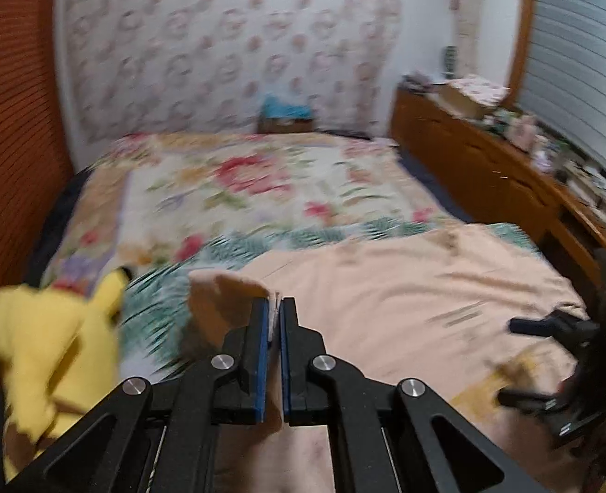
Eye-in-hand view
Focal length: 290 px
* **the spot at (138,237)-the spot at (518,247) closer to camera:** The spot at (518,247)
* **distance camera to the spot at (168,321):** 0.230 m
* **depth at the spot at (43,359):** 0.199 m
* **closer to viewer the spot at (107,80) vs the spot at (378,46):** The spot at (107,80)
